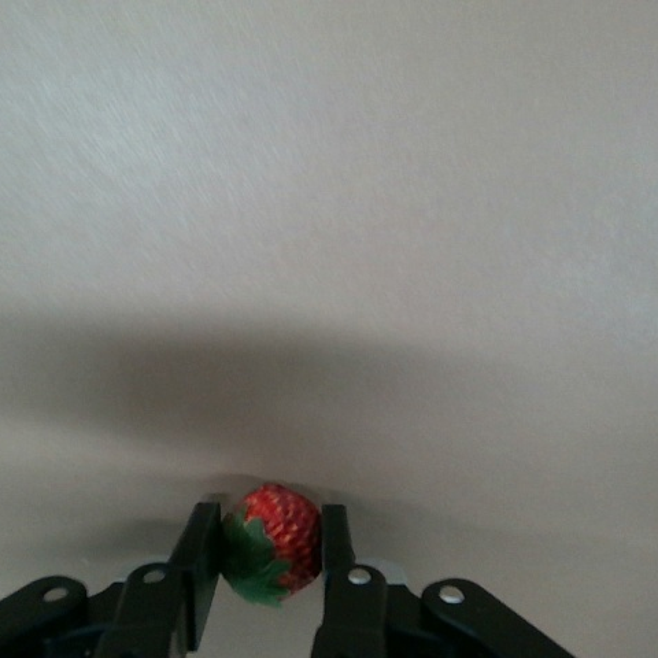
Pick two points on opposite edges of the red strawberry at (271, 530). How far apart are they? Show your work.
Real size ~ 3.1 cm
Endpoints: (270, 603), (273, 484)
Size in pixels = sqrt((273 - 270)**2 + (603 - 484)**2) = 119 px
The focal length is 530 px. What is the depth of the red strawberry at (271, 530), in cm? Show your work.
Distance = focal length * real size / size in pixels = 530 * 3.1 / 119 = 13.8 cm
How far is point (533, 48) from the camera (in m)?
0.15
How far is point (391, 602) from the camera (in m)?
0.12
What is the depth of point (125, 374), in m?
0.15
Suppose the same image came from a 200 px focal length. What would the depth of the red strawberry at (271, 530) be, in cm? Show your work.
Distance = focal length * real size / size in pixels = 200 * 3.1 / 119 = 5.2 cm
